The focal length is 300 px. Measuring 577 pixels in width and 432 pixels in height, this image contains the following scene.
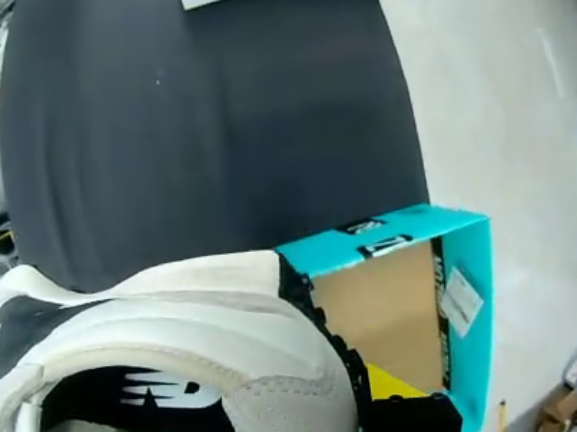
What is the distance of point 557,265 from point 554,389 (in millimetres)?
1444

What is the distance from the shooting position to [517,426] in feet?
5.288

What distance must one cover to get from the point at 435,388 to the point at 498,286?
125.1 cm

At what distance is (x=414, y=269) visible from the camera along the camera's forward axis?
452 mm

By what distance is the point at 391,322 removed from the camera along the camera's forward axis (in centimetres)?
46.2

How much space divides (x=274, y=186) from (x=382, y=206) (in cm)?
16.5

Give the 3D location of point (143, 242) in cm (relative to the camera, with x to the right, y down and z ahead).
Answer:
(-21.3, 3.2, 40.8)

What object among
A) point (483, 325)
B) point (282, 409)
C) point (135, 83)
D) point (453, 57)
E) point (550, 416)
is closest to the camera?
point (282, 409)

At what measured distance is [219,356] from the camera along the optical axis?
0.068 m

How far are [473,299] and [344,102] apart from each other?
339 millimetres

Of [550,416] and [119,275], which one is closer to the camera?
[119,275]

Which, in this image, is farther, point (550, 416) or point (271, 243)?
point (550, 416)

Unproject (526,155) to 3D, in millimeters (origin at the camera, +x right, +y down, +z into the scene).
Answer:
(1297, -400, 1298)

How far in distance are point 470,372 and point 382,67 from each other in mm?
517

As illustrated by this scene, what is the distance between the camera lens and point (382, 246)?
0.952ft

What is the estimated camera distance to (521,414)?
1588 mm

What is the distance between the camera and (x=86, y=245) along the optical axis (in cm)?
39.5

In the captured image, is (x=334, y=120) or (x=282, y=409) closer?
(x=282, y=409)

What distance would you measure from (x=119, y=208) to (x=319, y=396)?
1.392 ft

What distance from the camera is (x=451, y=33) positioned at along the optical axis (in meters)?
1.178

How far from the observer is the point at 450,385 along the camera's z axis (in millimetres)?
460

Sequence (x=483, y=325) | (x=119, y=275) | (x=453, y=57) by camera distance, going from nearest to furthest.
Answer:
(x=483, y=325) → (x=119, y=275) → (x=453, y=57)

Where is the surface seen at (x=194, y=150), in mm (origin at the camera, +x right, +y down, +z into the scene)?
(-133, -92, 404)
